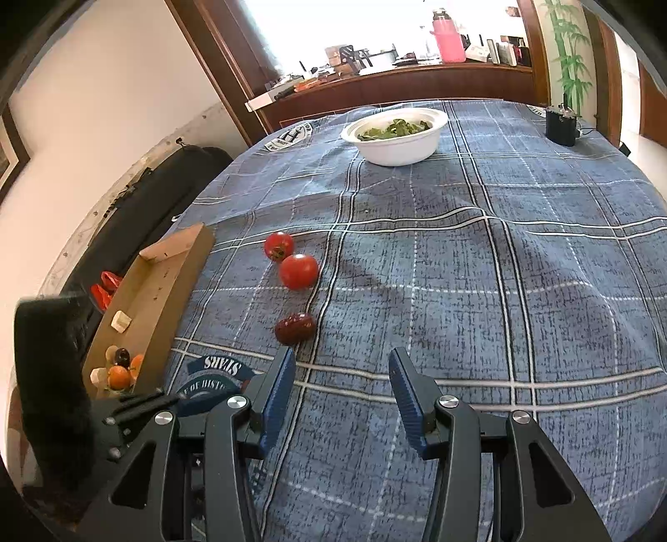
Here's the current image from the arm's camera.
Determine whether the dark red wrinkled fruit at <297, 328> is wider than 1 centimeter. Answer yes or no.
yes

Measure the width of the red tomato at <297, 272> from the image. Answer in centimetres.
about 3.6 centimeters

